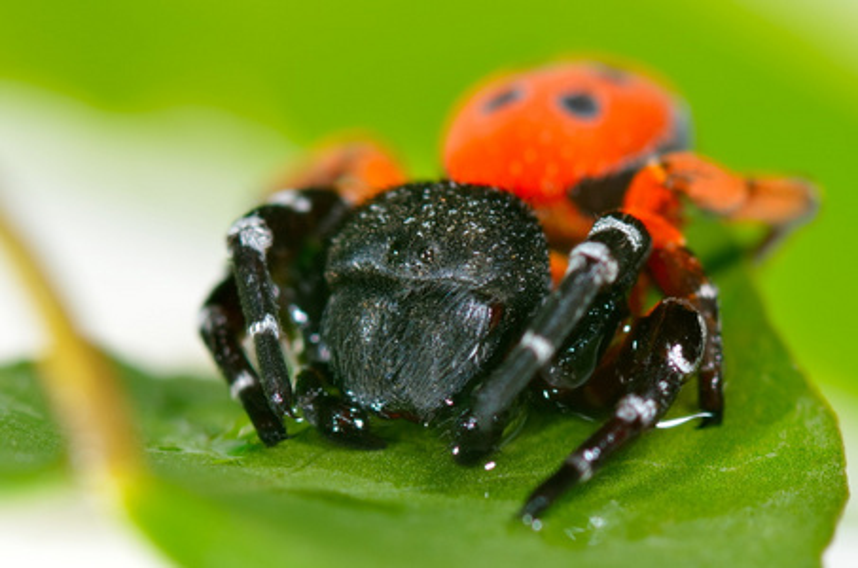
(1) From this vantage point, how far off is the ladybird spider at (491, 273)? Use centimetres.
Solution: 3.3 centimetres
